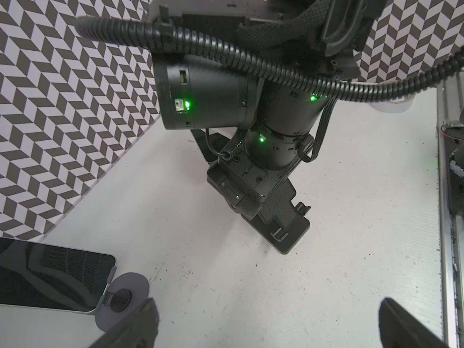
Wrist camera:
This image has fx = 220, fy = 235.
1. In the camera view, is neither 'the gripper is right of the phone' nor 'the phone is left of the gripper' false?
(A) no (B) yes
B
2. If the phone were moved across to the opposite side of the gripper, which way would it go in the image, left or right?
(A) left (B) right
B
